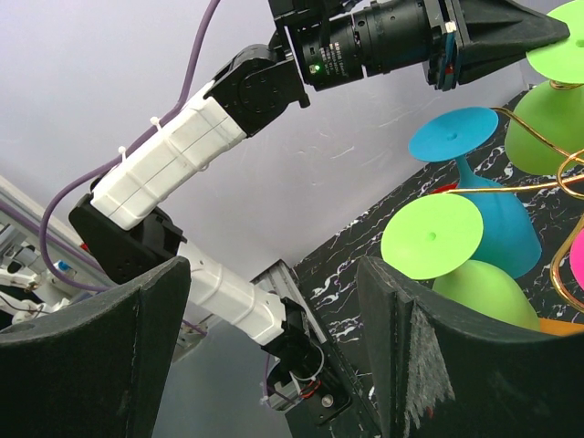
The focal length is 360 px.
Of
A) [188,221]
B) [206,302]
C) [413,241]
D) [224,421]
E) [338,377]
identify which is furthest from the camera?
[188,221]

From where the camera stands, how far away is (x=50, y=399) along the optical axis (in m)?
0.06

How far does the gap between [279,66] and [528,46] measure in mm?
198

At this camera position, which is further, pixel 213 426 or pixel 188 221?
pixel 188 221

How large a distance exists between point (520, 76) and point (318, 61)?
0.78 metres

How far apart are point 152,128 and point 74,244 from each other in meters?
0.46

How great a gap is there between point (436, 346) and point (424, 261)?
0.19 metres

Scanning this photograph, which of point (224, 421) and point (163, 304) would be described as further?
point (224, 421)

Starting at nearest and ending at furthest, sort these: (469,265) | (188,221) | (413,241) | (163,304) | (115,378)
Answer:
(115,378)
(163,304)
(413,241)
(469,265)
(188,221)

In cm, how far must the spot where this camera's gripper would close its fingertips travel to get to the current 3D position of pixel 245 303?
36.1

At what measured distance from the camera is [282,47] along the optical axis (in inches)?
12.65

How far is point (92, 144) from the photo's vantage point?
0.65 metres

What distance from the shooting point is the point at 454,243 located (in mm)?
245

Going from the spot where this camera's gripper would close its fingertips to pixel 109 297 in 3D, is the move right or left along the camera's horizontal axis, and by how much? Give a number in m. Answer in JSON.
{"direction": "left", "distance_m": 0.041}

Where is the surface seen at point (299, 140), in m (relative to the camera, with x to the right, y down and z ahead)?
(0.015, -0.172, 0.761)

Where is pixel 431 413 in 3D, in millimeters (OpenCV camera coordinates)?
(30, 42, 78)

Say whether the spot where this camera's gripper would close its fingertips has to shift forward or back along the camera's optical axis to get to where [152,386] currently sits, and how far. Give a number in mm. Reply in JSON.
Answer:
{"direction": "back", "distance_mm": 44}

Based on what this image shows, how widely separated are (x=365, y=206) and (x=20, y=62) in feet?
2.33

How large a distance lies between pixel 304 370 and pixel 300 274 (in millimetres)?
274

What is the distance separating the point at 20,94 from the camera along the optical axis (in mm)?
589

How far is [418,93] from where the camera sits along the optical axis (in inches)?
31.27

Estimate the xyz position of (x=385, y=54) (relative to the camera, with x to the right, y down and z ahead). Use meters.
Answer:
(0.080, -0.145, 0.307)

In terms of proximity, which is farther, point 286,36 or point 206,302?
point 206,302

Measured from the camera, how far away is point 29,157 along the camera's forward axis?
2.078 feet

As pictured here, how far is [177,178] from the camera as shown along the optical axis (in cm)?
37.4

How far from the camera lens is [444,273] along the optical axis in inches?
9.23

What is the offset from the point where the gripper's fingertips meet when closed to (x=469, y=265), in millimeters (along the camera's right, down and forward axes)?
(157, 19, 152)
